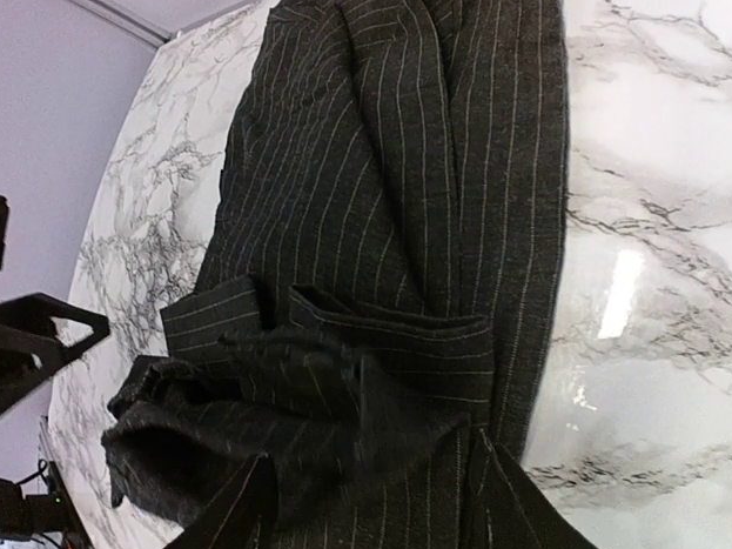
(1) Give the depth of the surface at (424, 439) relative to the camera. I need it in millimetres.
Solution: 143 millimetres or so.
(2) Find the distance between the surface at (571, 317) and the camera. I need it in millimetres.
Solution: Maybe 149 millimetres.
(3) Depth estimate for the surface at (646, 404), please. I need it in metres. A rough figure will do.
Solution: Close to 0.12 metres.
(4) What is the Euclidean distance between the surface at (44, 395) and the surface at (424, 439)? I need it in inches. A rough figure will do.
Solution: It's about 30 inches.
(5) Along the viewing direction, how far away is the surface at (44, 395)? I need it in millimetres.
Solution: Roughly 563 millimetres.
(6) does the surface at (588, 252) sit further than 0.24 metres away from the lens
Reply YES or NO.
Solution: NO
